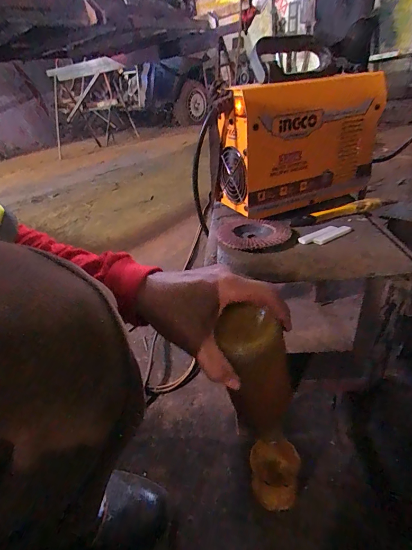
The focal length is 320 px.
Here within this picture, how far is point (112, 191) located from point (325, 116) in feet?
5.72

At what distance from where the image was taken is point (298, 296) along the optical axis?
786 millimetres

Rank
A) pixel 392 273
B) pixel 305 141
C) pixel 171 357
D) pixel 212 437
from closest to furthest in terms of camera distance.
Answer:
1. pixel 392 273
2. pixel 305 141
3. pixel 212 437
4. pixel 171 357

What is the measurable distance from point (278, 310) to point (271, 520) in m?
0.31

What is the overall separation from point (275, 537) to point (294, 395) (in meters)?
0.17

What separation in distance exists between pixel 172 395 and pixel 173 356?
9.9cm

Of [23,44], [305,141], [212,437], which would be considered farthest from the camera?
[23,44]

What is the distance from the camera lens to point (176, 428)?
0.53 metres

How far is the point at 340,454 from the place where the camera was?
18.27 inches

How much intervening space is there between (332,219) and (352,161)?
0.14 metres

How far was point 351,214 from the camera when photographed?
467 millimetres

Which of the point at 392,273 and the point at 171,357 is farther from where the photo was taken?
the point at 171,357

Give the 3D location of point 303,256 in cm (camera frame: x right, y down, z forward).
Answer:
(11.8, -2.3, 38.4)

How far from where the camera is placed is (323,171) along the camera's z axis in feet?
1.63

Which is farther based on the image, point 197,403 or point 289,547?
point 197,403

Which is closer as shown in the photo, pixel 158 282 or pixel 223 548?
pixel 158 282

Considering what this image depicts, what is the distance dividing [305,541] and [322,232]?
14.94 inches

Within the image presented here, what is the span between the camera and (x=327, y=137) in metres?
0.48

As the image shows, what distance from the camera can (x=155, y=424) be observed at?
21.14 inches

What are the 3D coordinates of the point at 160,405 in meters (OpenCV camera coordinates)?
(-0.080, 0.231, 0.566)

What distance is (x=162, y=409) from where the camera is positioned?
559 millimetres

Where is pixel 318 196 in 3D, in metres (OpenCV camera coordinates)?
(0.181, -0.126, 0.512)

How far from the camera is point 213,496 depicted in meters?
0.44
